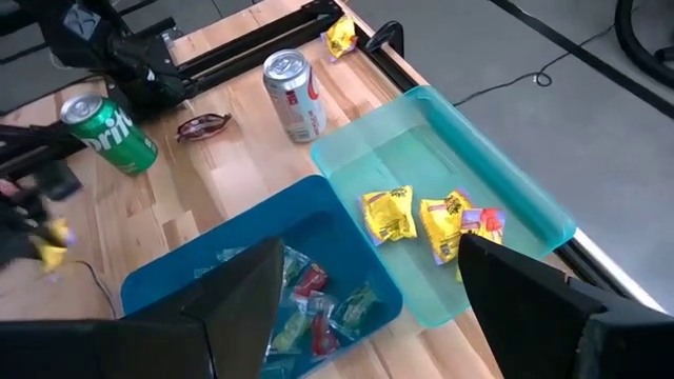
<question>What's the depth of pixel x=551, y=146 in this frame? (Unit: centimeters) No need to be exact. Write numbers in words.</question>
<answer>one hundred forty-four centimetres</answer>
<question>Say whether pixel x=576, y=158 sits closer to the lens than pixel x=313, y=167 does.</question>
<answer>no</answer>
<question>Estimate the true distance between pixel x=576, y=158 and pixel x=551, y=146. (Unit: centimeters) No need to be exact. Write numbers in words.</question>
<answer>ten centimetres</answer>
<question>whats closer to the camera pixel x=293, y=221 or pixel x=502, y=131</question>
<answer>pixel x=293, y=221</answer>
